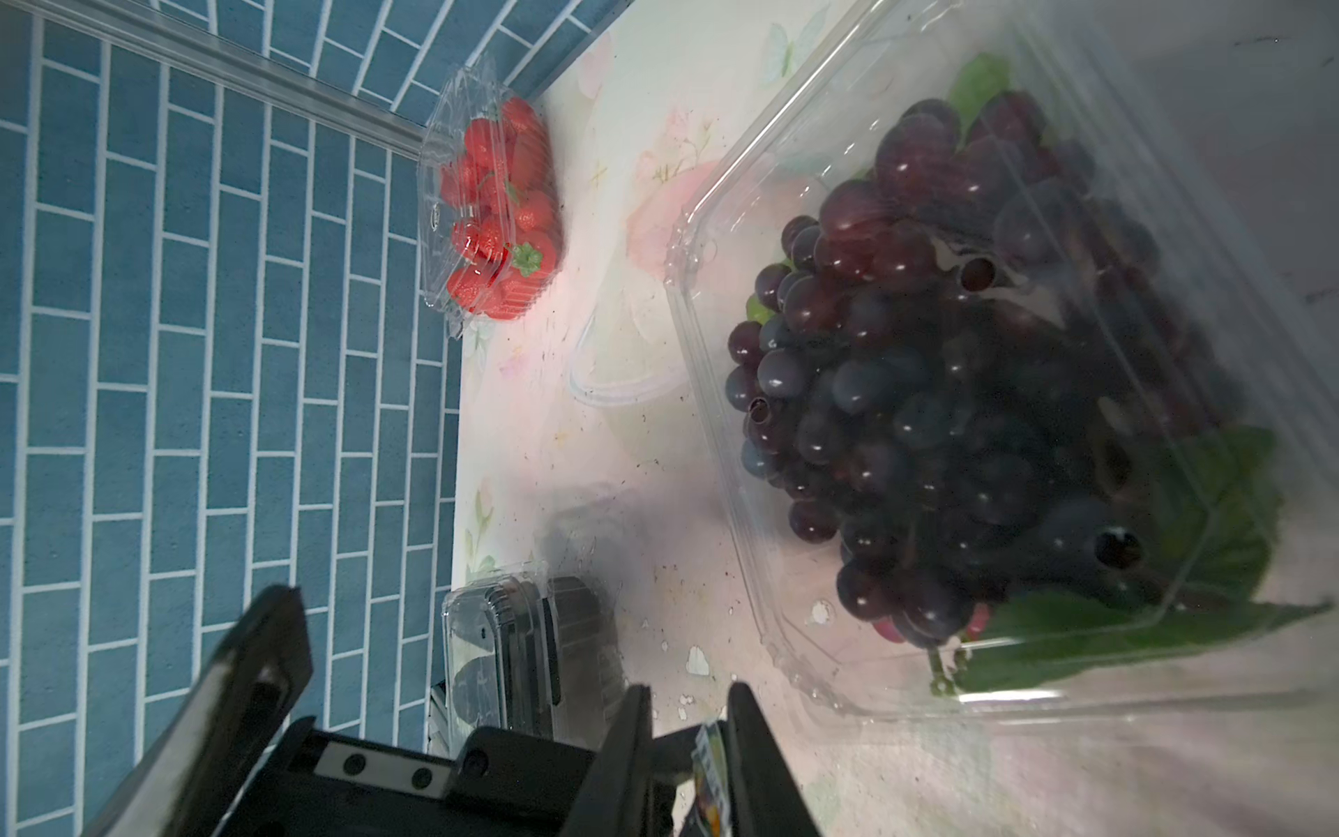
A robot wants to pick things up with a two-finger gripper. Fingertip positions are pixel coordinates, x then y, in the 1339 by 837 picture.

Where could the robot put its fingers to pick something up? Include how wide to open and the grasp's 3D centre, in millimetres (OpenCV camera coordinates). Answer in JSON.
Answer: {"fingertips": [[974, 354], [1010, 206]], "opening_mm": 35, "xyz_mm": [81, -36, 120]}

